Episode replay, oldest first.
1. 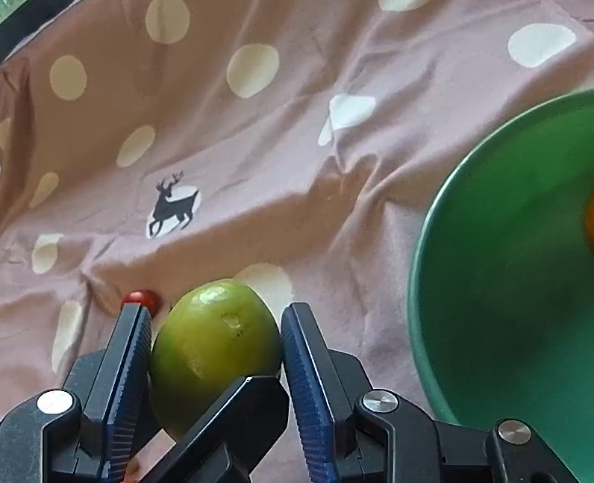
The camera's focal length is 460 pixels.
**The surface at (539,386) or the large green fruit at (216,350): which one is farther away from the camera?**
the surface at (539,386)

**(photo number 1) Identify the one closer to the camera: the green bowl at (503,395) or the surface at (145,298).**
the green bowl at (503,395)

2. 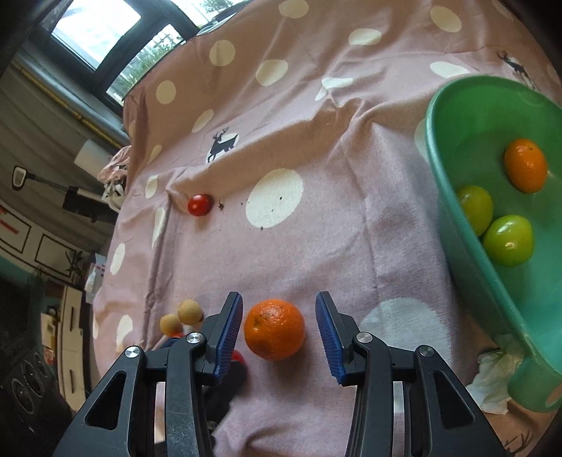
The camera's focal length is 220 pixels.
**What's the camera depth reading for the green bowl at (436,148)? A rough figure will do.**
~0.07 m

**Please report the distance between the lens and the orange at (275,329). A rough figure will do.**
~0.12 m

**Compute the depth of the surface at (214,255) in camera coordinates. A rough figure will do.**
~0.23 m

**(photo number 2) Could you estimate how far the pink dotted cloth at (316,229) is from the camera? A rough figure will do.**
~0.18 m

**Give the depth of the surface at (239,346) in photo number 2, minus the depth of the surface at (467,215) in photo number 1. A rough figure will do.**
-0.05 m

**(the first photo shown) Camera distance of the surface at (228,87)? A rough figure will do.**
~0.50 m

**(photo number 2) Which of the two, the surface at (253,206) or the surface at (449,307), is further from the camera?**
the surface at (253,206)

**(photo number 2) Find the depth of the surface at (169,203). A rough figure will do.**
~0.28 m

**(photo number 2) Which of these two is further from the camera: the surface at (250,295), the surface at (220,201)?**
the surface at (220,201)

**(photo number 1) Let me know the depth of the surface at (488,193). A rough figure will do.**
~0.23 m

